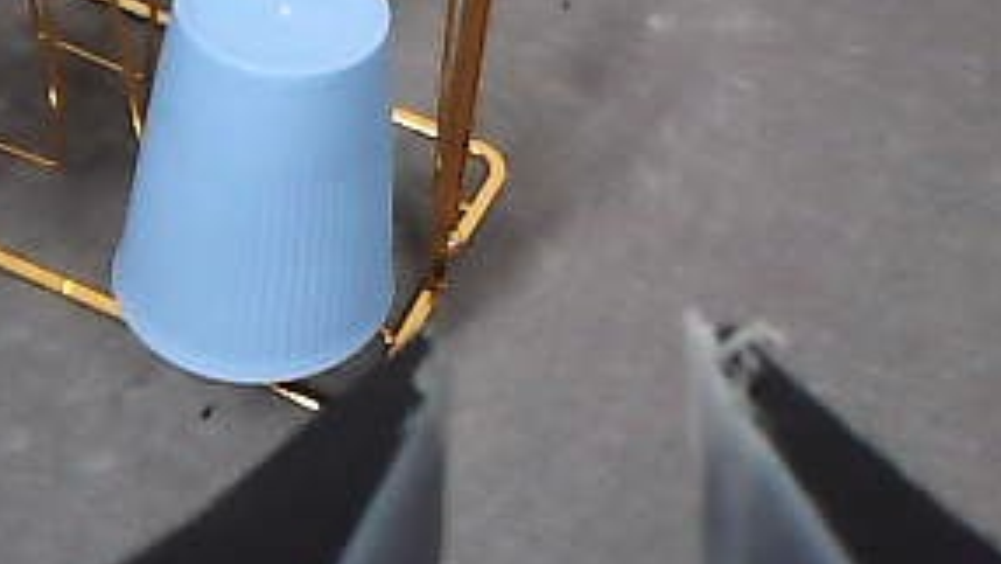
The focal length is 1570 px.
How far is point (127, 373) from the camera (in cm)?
48.7
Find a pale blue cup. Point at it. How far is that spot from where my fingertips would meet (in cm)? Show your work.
Where the fingertips would meet: at (597, 369), depth ~ 13.4 cm
Pale blue cup: at (257, 246), depth ~ 41.3 cm
Forward = object depth - fingertip depth = 41.3 - 13.4 = 27.9 cm
Right of the fingertips ~ -8.9 cm
Down from the fingertips ~ 2.2 cm
Distance = sqrt(forward**2 + right**2 + down**2) = sqrt(27.9**2 + (-8.9)**2 + 2.2**2) = 29.4 cm
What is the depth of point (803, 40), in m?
0.654
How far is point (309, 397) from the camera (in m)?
0.494
